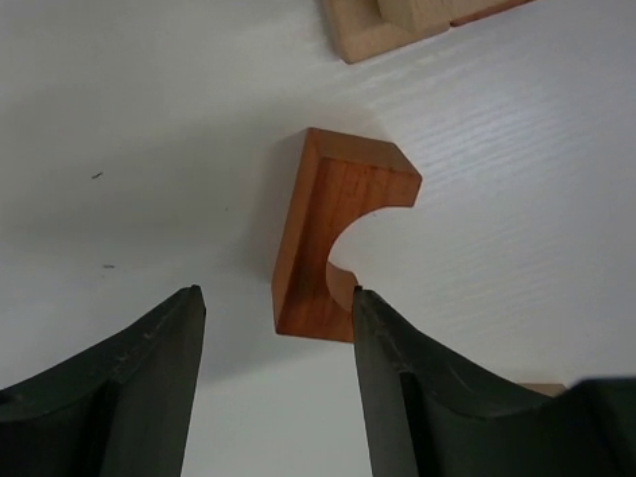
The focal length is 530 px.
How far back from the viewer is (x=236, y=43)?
15.0 centimetres

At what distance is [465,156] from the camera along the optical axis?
0.580 feet

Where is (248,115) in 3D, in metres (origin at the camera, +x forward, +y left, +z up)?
(0.161, 0.021, 0.038)

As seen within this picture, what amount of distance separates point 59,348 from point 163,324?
0.105 m

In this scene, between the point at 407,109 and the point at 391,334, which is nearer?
the point at 391,334

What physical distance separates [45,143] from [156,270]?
0.054m

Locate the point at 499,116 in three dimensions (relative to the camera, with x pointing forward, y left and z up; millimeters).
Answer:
(172, -58, 39)

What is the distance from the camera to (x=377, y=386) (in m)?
0.101

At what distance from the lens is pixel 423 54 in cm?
15.9

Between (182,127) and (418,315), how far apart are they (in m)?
0.112

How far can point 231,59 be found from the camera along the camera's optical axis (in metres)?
0.152

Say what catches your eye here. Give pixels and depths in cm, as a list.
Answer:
- reddish-brown arch block (328, 235): 15.1 cm

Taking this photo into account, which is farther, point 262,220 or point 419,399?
point 262,220

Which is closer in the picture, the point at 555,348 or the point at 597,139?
the point at 597,139

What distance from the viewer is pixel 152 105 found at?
0.510 feet

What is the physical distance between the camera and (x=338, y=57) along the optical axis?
156 millimetres

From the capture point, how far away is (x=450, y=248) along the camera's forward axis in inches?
7.60

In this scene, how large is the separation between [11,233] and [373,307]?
12.3 cm
